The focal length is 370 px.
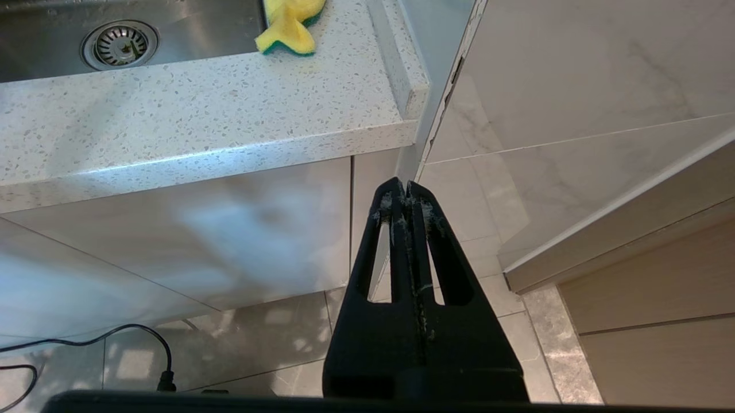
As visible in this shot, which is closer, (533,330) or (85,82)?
(85,82)

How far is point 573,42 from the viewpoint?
0.233 meters

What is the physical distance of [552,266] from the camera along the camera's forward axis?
845 mm

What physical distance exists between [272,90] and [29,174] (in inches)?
7.47

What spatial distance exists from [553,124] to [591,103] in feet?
0.108

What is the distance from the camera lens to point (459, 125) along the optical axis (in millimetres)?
297

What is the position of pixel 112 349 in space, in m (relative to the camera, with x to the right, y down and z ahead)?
(-0.655, 0.343, 0.921)

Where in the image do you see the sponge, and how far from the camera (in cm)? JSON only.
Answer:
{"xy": [286, 25], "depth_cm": 31.2}

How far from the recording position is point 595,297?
0.923 meters

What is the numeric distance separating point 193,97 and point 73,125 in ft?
0.305

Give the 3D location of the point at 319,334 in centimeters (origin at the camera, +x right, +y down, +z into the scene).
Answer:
(-14.1, 32.5, 98.2)

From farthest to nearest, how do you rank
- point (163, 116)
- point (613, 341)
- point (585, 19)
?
point (613, 341) > point (163, 116) > point (585, 19)

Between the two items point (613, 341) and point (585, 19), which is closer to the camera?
point (585, 19)

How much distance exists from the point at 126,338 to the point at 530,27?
3.602 feet

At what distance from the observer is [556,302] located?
1.054m

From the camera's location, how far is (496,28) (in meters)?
0.211

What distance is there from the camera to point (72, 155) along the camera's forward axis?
27.9cm

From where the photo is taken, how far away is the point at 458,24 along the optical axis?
0.212 meters
